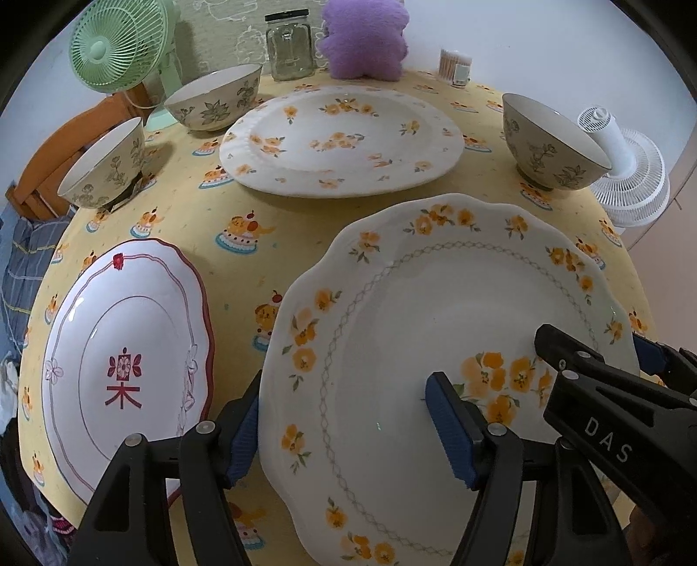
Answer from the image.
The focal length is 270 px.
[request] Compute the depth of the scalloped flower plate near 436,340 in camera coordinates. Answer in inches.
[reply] Roughly 5.3 in.
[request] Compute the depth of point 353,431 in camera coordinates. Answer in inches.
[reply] Roughly 4.3 in.
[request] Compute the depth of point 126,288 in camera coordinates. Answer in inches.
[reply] Roughly 5.4 in.
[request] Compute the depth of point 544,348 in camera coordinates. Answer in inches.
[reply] Roughly 4.6 in.
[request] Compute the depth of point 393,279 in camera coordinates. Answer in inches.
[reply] Roughly 5.4 in.
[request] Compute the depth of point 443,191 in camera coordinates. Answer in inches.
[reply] Roughly 7.5 in.
